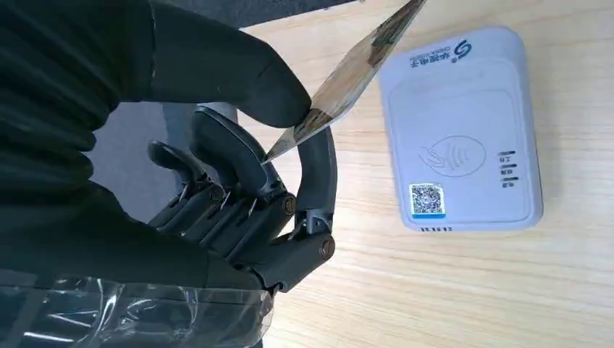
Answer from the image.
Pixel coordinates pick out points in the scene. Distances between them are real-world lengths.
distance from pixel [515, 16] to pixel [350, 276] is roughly 22.7 centimetres
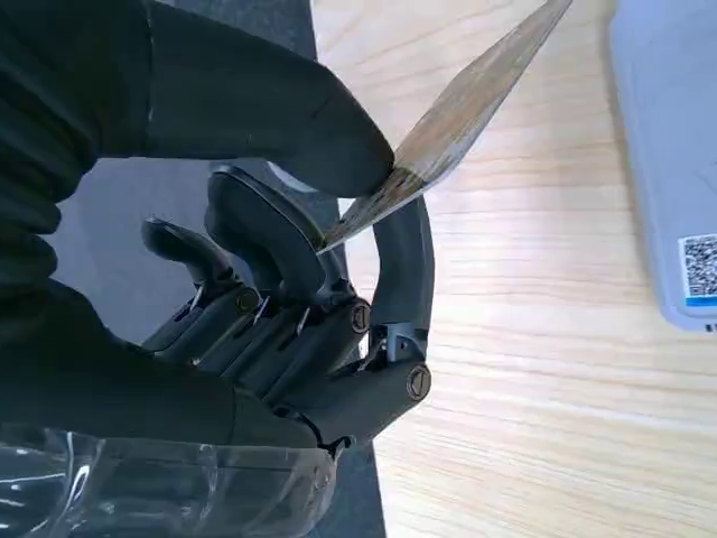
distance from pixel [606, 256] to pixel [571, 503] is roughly 13.1 centimetres
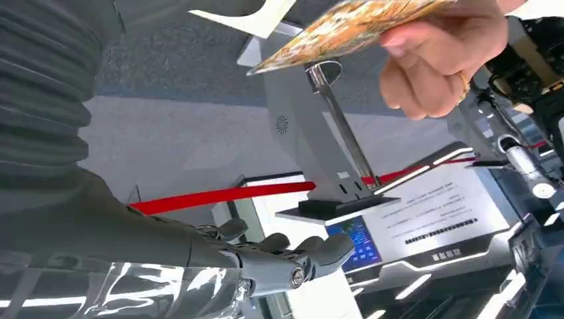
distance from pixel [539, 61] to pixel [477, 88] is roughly 33.5 centimetres
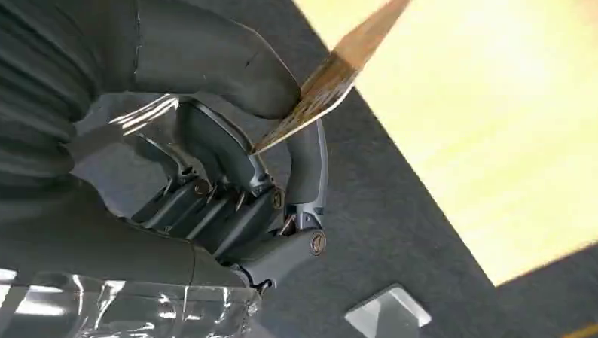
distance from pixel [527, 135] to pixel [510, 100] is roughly 6.5 centimetres
